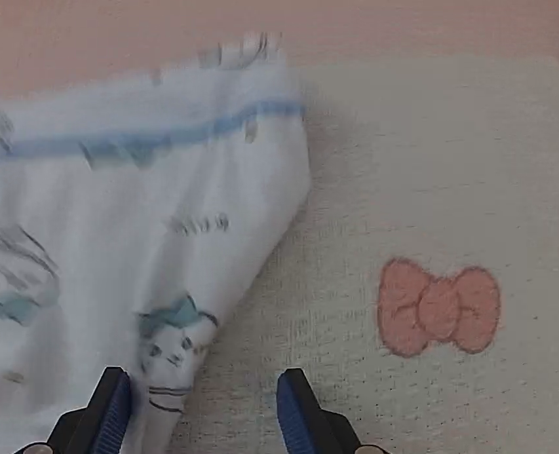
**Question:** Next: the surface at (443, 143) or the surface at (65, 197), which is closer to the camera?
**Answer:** surface at (65, 197)

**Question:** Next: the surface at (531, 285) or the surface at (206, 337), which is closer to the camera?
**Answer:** surface at (206, 337)

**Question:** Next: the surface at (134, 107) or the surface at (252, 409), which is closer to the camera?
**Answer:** surface at (252, 409)

